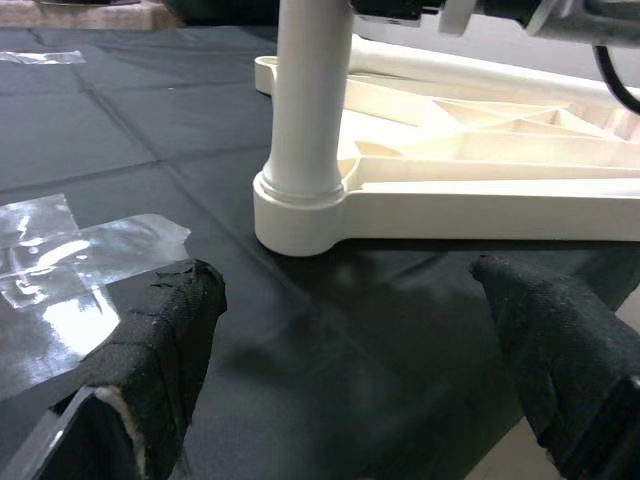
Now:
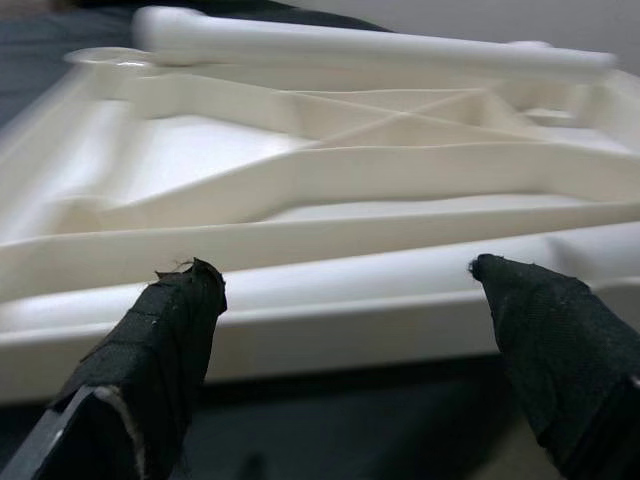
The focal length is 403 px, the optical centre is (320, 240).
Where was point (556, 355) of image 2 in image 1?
on the gripper
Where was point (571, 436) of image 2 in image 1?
on the gripper
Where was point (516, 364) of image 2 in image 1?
on the gripper
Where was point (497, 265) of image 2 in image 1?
on the gripper
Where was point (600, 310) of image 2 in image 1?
on the gripper
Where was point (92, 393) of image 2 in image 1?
on the gripper
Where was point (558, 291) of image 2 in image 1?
on the gripper
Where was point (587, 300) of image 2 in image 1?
on the gripper
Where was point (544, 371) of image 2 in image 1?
on the gripper
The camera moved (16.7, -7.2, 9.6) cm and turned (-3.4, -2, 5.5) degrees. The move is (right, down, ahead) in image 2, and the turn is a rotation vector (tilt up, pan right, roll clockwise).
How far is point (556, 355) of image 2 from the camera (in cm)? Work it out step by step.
In image 1: it moves with the camera, so can't triangulate
Estimated depth ≈ 7.2 cm
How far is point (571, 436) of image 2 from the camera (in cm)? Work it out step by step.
In image 1: it moves with the camera, so can't triangulate
Estimated depth ≈ 6.7 cm
